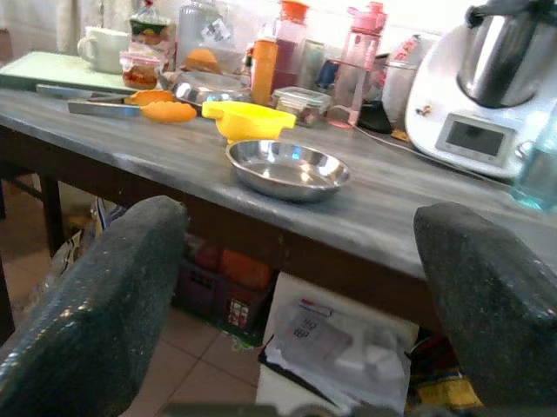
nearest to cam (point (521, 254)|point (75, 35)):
Point (521, 254)
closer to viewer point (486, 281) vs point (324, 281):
Point (486, 281)
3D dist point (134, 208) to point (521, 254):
0.09 m
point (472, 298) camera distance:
0.07 m
